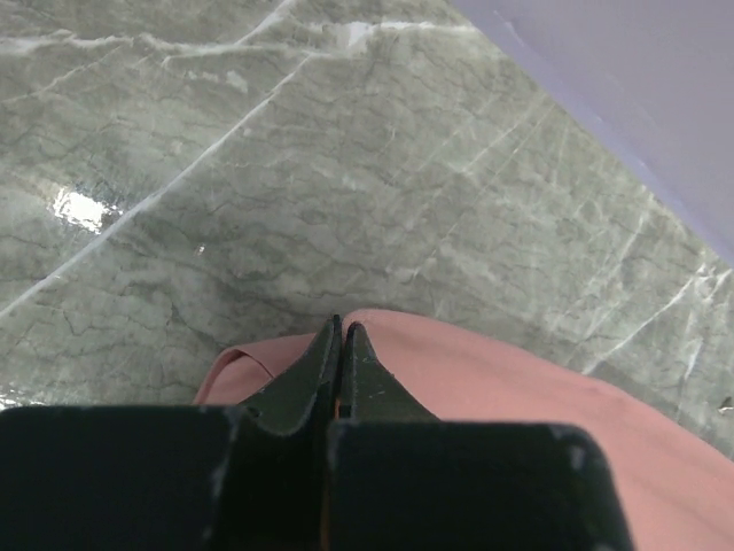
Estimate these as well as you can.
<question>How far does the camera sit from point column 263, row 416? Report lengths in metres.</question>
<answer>Its depth is about 0.073 metres.</answer>
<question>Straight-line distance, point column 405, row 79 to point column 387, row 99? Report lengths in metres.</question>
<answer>Around 0.013 metres, point to point.</answer>
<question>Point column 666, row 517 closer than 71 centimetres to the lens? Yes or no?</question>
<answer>Yes.</answer>
